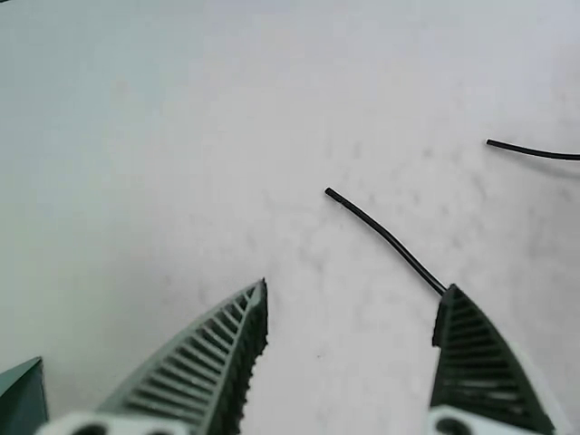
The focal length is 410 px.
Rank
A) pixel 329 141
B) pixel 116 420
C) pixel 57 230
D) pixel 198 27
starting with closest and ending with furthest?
pixel 116 420 < pixel 329 141 < pixel 57 230 < pixel 198 27

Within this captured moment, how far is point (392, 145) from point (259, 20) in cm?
17.2

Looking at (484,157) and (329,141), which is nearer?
(484,157)

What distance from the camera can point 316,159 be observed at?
29.4cm

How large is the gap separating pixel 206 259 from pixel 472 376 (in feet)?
0.729

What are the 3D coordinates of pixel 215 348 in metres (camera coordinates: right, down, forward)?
(-0.018, 0.031, 0.097)

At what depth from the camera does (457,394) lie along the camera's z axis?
0.282ft

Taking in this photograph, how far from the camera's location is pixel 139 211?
1.038 ft

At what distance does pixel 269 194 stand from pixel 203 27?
184mm

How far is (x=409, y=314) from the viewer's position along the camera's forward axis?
0.243 m

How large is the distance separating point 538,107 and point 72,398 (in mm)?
365

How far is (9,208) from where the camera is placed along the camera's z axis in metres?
0.350

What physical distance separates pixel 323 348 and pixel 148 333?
0.121 metres

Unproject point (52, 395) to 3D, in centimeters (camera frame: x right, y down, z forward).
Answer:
(-16.3, 12.2, 28.0)

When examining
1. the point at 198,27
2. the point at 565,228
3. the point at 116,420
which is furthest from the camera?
the point at 198,27

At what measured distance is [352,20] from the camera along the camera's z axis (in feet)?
1.087

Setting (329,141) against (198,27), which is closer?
(329,141)

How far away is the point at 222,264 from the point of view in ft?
0.931

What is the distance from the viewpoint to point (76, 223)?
32.7cm

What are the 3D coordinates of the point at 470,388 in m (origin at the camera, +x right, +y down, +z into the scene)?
(0.038, 0.036, 0.087)

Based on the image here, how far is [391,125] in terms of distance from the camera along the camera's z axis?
290mm

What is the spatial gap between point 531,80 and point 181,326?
0.944ft

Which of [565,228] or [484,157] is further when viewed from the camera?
[484,157]
